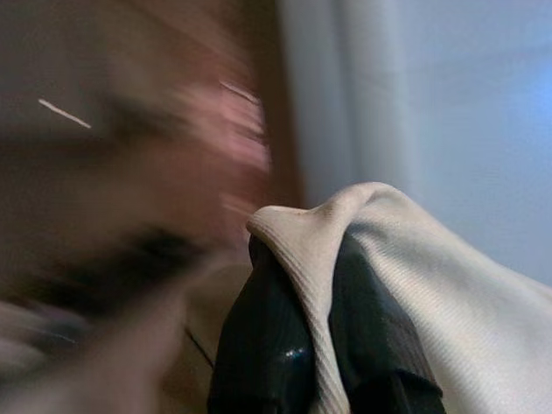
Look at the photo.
Input: Roughly how far is point (513, 337) from point (273, 257) in the actual scene in meters?
Output: Approx. 0.066 meters.
Input: Point (454, 376) — depth in meters?
Output: Approx. 0.076 meters.
Input: Between point (336, 374) and point (334, 310), how far is it in meters?
Output: Approx. 0.010 meters.
Input: need distance point (494, 401) to point (454, 376)
I need it in meters.
Output: Approx. 0.009 meters.
Input: More than 0.13 meters between the camera and point (494, 401)? (yes/no)
Output: No.
Input: Okay, point (458, 349) versus point (336, 374): which one's closer to the camera?
Output: Point (336, 374).
